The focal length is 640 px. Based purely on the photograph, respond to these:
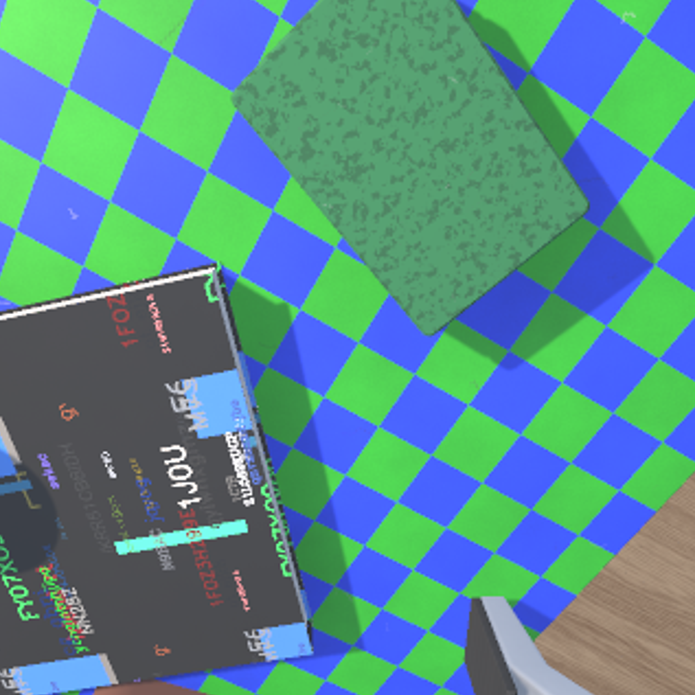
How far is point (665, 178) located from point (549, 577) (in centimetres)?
16.2

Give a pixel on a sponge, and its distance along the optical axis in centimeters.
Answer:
(411,134), 19.2 centimeters

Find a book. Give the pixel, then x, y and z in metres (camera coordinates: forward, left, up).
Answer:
(3,498), at (0.227, 0.130, -0.057)

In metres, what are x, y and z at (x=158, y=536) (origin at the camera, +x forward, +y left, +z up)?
(0.235, 0.073, -0.073)

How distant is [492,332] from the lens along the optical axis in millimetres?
244

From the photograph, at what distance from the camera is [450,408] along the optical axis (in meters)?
0.25

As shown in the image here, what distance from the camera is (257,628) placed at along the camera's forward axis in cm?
25.1

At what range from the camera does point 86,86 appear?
0.697 feet

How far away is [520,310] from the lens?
0.24 meters

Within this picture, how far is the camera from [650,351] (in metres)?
0.25

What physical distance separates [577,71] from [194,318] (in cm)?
14.3

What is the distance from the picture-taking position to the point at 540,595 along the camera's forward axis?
0.919 ft

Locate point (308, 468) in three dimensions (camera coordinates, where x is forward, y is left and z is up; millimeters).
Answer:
(256, 16, -49)

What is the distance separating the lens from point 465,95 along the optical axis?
0.623 ft

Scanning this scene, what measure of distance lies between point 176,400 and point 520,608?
180 mm

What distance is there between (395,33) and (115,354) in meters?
0.13
